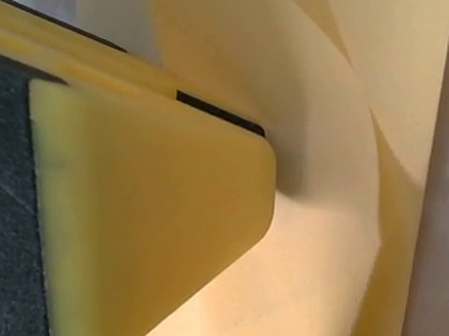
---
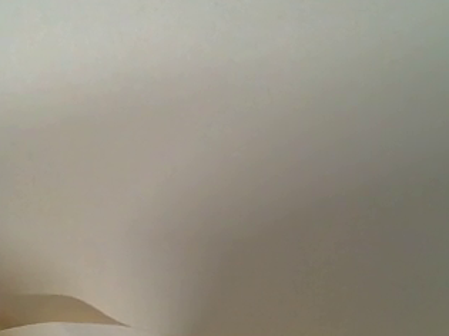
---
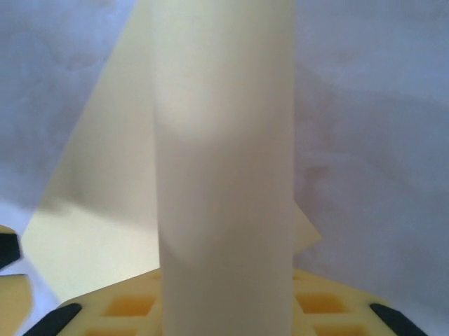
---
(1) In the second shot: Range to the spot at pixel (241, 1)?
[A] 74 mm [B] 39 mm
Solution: [A]
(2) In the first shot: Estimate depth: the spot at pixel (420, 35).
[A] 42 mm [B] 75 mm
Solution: [B]
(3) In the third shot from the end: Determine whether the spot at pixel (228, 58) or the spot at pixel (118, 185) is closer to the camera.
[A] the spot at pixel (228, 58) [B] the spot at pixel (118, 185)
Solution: [B]
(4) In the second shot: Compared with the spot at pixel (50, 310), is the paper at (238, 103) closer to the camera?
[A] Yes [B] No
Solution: [A]
